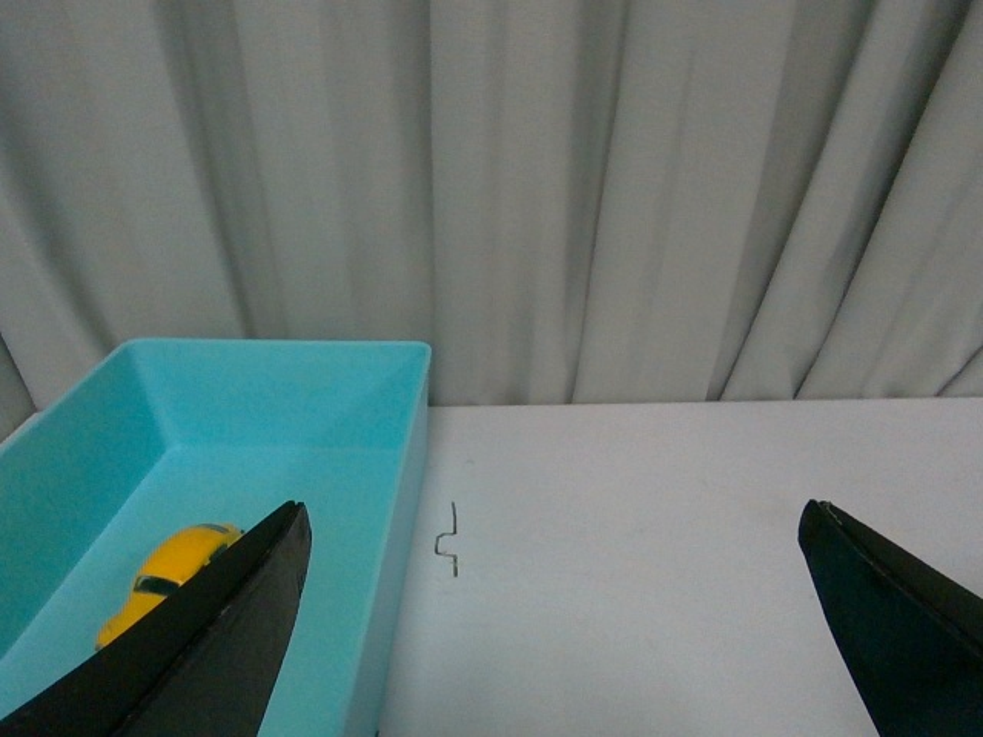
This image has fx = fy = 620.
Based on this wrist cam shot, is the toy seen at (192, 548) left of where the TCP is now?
Yes
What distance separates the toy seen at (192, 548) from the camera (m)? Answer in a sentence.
The depth is 0.37 meters.
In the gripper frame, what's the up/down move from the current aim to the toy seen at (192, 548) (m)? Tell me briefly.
0.20 meters down in the tool frame.
